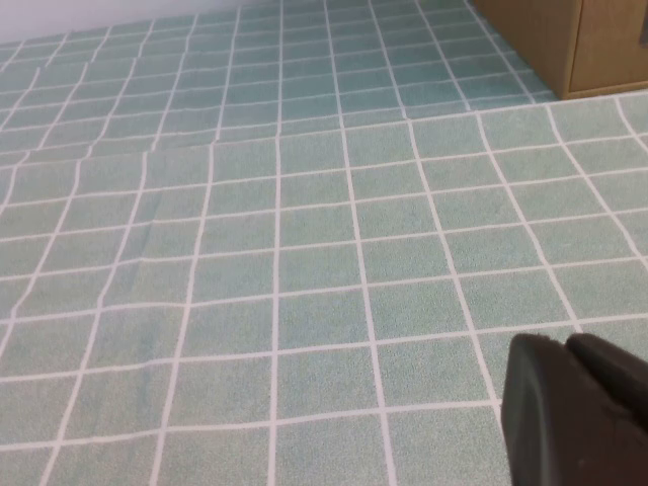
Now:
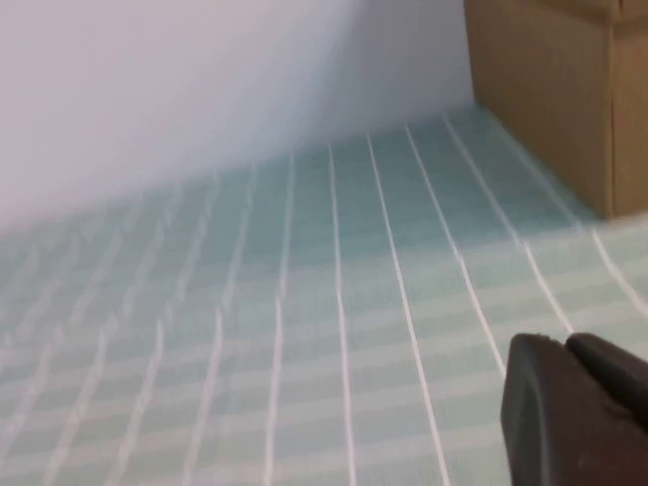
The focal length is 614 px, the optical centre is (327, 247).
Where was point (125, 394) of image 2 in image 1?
[33, 224]
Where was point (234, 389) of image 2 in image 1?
[156, 227]
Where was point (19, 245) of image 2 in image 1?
out of view
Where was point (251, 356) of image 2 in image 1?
[177, 198]
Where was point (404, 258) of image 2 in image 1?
[350, 118]
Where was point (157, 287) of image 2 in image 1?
[77, 123]
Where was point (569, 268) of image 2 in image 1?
[518, 139]
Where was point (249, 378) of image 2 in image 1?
[173, 218]
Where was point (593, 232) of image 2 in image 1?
[547, 107]
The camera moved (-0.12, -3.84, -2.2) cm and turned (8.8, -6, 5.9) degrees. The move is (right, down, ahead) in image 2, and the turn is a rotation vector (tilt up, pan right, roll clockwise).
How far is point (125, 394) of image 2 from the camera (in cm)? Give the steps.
In image 1: (33, 224)
Lens distortion: small
Without the rotation = (33, 224) rotated by (-8.8, 6, -5.9) degrees = (110, 344)
Parallax in y = 344 - 394 = -50 px
Pixels from centre = 344 - 247 = 97 px
Depth = (focal length * move down - pixels from centre * move ahead) / parallax = (614 * (-3.84) - 97 * (-2.2)) / (-50) = (-2357.76 - (-213.4)) / (-50) = -2144.36 / (-50) = 42.9 cm
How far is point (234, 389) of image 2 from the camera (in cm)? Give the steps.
In image 1: (156, 227)
Lens distortion: small
Without the rotation = (156, 227) rotated by (-8.8, 6, -5.9) degrees = (226, 335)
Parallax in y = 335 - 389 = -54 px
Pixels from centre = 335 - 247 = 88 px
Depth = (focal length * move down - pixels from centre * move ahead) / parallax = (614 * (-3.84) - 88 * (-2.2)) / (-54) = (-2357.76 - (-193.6)) / (-54) = -2164.16 / (-54) = 40.1 cm
